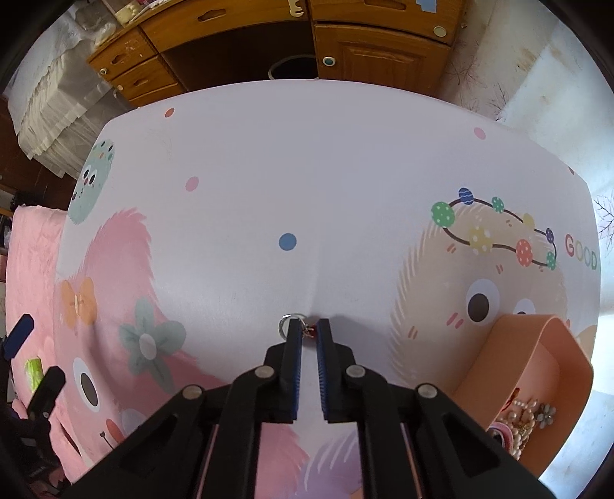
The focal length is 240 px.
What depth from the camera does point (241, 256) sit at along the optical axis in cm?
14.2

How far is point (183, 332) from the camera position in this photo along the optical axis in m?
0.141

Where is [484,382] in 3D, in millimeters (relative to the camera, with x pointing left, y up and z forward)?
(-99, -67, 92)

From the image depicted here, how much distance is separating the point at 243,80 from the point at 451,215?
1.195m

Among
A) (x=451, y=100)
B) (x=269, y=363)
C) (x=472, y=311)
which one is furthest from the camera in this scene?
(x=451, y=100)

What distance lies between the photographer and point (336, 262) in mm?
134

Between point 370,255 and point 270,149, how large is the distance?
100 mm

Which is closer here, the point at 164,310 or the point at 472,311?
the point at 472,311

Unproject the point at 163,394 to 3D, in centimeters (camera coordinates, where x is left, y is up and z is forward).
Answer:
(11.3, -10.1, 13.7)

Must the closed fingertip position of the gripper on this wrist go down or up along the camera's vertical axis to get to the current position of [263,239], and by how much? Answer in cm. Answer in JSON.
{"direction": "up", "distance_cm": 5.2}

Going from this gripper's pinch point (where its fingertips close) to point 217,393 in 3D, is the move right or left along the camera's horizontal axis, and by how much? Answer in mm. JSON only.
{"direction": "left", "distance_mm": 31}

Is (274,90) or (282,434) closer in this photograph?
(282,434)

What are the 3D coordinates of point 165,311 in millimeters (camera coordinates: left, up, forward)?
(103, -34, 144)

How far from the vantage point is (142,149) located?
0.567 feet

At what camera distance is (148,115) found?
0.182 meters

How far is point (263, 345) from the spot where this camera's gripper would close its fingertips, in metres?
0.031

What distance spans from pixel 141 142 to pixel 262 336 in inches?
9.01

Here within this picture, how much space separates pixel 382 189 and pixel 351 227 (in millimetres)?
33

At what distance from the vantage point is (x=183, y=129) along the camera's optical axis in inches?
6.58

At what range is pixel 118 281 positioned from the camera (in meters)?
0.155

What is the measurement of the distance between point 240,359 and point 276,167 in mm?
126

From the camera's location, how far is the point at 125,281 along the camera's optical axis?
0.154 metres

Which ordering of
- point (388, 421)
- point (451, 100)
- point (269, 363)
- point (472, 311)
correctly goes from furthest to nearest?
point (451, 100)
point (472, 311)
point (269, 363)
point (388, 421)

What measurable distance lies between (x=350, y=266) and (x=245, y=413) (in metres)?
0.098

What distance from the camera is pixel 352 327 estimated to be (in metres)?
0.128

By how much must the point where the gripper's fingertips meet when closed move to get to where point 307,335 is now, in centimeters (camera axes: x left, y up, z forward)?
(0.1, -0.4, 0.1)
